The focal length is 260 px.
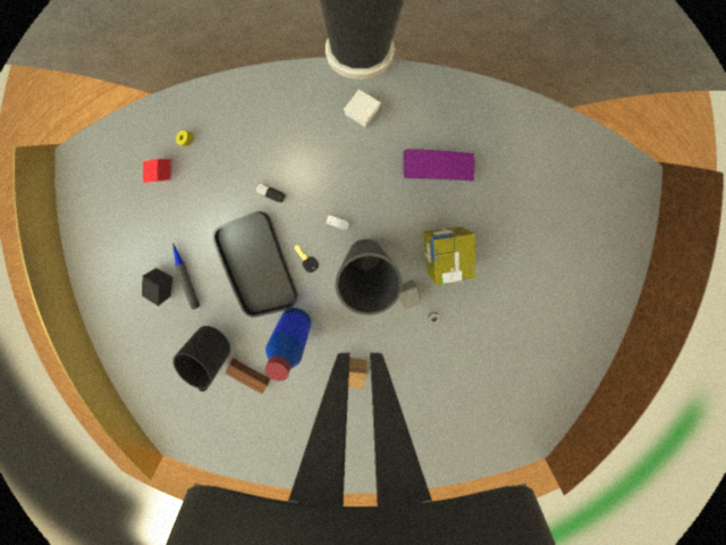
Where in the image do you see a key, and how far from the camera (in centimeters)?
(307, 261), 35.7 centimeters

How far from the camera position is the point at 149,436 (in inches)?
22.18

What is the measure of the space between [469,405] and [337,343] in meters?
0.334

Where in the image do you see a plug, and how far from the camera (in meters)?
(337, 221), 0.333 meters

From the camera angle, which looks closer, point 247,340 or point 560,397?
point 247,340

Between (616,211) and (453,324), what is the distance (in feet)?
1.421

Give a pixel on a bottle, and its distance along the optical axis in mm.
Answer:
[287, 343], 303 mm

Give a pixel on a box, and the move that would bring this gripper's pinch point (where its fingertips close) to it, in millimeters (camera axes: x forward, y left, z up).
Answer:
[449,254], offset (163, -110, 70)

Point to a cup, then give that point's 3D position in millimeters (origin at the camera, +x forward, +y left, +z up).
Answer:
(368, 279), at (336, -7, -10)

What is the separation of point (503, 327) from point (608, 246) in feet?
1.000

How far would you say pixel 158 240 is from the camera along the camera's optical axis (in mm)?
338

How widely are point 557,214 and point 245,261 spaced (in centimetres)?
50.8

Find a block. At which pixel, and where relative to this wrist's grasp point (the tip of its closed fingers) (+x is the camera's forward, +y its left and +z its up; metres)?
(410, 295), offset (0.205, -0.067, 0.016)

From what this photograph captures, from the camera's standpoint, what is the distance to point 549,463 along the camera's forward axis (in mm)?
626

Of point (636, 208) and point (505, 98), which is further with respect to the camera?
point (636, 208)

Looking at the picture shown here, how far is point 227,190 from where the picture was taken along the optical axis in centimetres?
32.0

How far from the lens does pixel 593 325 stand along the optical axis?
427 mm

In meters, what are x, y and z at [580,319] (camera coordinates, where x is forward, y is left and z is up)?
(0.418, -0.477, -0.103)

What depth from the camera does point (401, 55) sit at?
55.4 cm

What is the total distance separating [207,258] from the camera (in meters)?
0.353

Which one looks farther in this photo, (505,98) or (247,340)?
(247,340)

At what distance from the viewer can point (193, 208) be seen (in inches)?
12.80

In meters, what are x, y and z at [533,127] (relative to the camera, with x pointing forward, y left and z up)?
(0.293, -0.264, 0.224)
